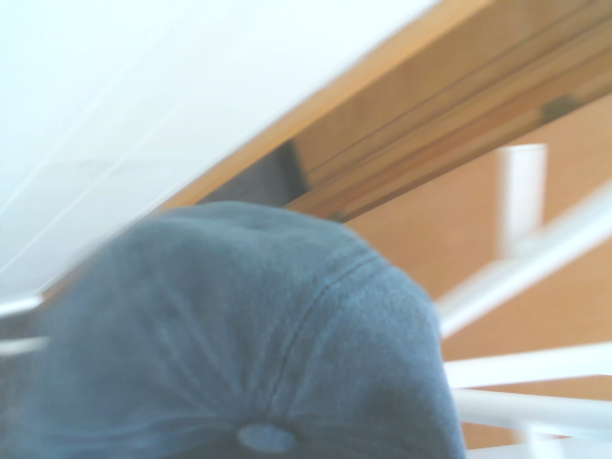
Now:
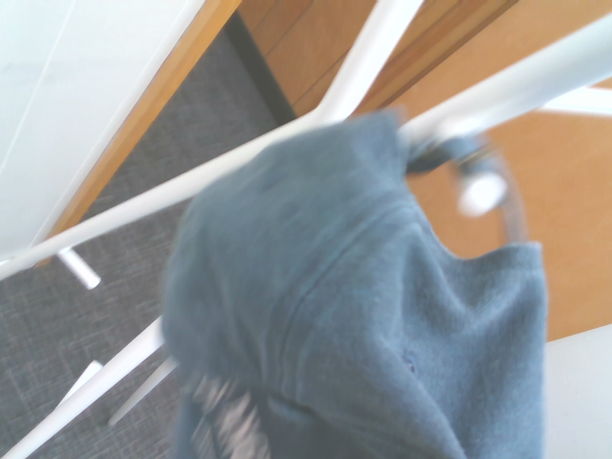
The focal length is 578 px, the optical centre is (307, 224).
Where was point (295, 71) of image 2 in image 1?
[314, 142]
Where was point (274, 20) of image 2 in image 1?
hidden
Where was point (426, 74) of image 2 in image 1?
[442, 173]
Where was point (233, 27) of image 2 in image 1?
hidden
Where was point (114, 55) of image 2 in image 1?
[181, 155]
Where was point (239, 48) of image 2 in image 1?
hidden
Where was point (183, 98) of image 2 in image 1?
hidden
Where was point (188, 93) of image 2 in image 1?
hidden
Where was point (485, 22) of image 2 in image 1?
[507, 139]
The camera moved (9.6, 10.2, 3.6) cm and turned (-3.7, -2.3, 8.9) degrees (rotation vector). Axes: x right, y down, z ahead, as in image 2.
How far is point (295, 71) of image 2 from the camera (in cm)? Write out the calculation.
In image 1: (314, 142)
Lens distortion: small
Without the rotation = (314, 142) rotated by (3.7, 2.3, -8.9) degrees = (322, 102)
Shift in y = 102 - 71 = 31 px
Pixels from centre = 102 - 224 = -122 px
Depth = (focal length * move down - pixels from centre * move ahead) / shift = (578 * 10.2 - (-122) * 3.6) / 31 = (5895.6 - (-439.2)) / 31 = 6334.8 / 31 = 204.3 cm
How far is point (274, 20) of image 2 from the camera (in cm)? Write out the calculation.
In image 1: hidden, so can't triangulate
Depth: about 208.7 cm
